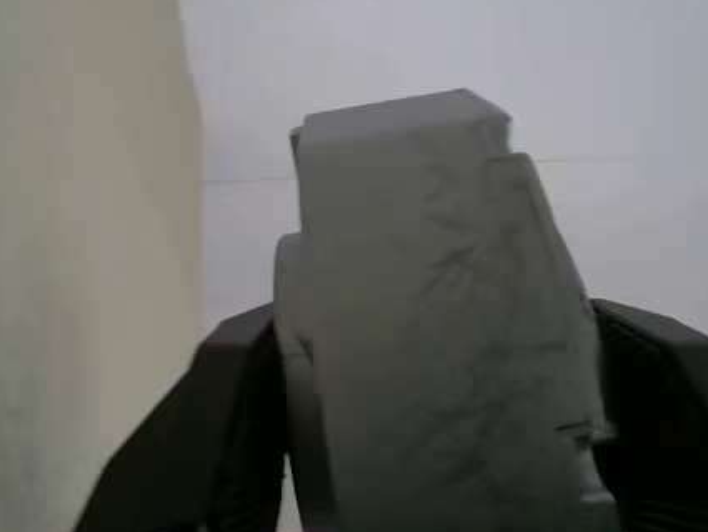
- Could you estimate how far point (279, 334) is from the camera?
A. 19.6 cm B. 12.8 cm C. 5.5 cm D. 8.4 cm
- D.
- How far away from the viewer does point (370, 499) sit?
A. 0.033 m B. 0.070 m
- B.
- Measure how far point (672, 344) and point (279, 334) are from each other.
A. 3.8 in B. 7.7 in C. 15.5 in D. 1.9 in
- D.
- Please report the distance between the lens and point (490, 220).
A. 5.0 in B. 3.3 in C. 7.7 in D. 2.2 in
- B.
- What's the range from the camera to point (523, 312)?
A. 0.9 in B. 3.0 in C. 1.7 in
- B.
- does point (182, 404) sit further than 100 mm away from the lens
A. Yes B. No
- B.
